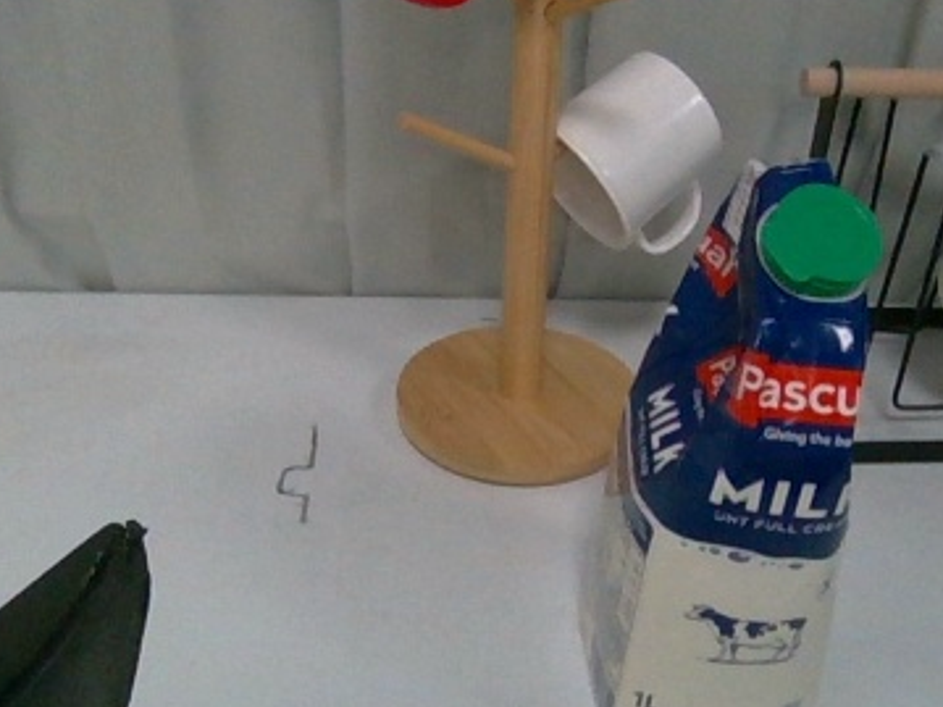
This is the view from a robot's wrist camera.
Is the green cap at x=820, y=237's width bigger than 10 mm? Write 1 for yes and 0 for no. 1
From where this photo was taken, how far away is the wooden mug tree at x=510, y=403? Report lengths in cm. 53.4
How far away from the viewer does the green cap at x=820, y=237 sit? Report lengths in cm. 27.8
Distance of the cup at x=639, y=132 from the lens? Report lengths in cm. 47.0
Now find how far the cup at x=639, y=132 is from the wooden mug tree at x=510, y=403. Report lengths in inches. 6.0
